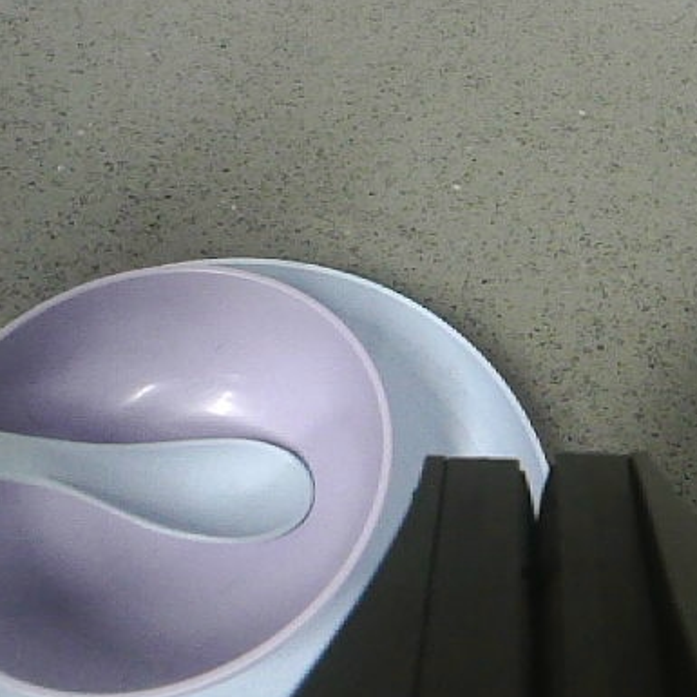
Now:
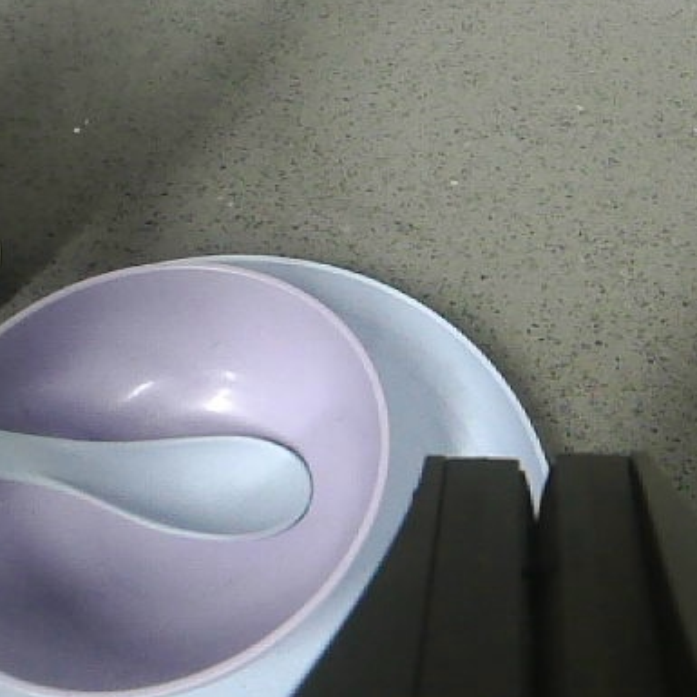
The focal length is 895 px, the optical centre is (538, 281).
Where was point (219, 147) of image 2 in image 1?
[222, 150]
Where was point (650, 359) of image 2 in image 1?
[652, 364]
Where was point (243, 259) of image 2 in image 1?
[246, 262]
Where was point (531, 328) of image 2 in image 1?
[532, 332]
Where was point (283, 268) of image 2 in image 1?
[286, 272]
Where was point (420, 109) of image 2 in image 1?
[423, 113]
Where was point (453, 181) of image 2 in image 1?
[456, 186]
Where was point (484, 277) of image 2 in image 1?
[485, 282]
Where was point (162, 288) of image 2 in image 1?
[165, 291]
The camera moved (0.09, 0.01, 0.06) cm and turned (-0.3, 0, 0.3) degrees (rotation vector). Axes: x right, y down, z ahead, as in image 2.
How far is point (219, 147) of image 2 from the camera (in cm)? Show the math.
Same point in image 1: (222, 150)
Lens distortion: small
Corrected for the turn = (222, 150) rotated by (0.3, 0, -0.3) degrees = (221, 147)
Shift in x = 221 - 219 = 2 px, too small to triangulate
Estimated depth: about 40.9 cm
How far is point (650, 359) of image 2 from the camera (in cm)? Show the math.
Same point in image 1: (652, 364)
Lens distortion: small
Corrected for the turn = (652, 364) rotated by (0.3, 0, -0.3) degrees = (652, 359)
Shift in x = 652 - 650 = 2 px, too small to triangulate
Estimated depth: about 37.2 cm
